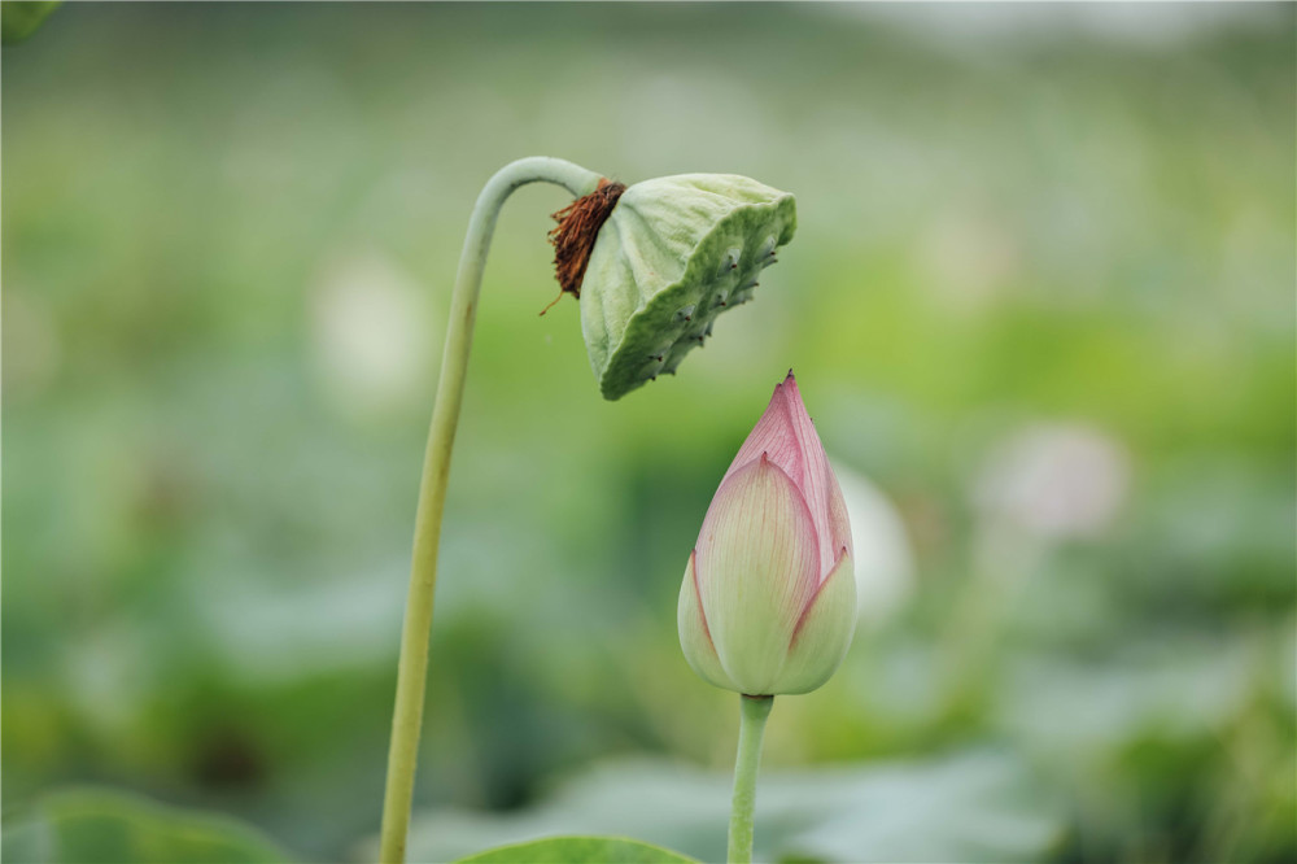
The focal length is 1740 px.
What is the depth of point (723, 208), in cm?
56.5
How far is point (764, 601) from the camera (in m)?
0.584
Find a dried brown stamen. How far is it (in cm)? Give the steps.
Location: (581, 234)
Opposite edges: (542, 313), (606, 178)
Size in pixels = sqrt((606 - 542)^2 + (313 - 178)^2) = 149 px
Actual size: about 5.3 cm
Depth = focal length * actual size / size in pixels = 1740 * 5.3 / 149 = 61.9 cm
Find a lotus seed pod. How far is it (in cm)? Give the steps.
Location: (676, 270)
Opposite edges: (590, 363), (756, 182)
Size in pixels = sqrt((756 - 590)^2 + (363 - 182)^2) = 246 px
Actual size: about 8.1 cm
Depth = focal length * actual size / size in pixels = 1740 * 8.1 / 246 = 57.3 cm
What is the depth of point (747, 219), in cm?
56.2
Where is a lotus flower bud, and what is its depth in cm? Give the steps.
Location: (772, 564)
Opposite edges: (756, 694), (790, 372)
Size in pixels = sqrt((790 - 756)^2 + (694 - 372)^2) = 324 px
Actual size: about 11.0 cm
Depth = focal length * actual size / size in pixels = 1740 * 11.0 / 324 = 59.1 cm
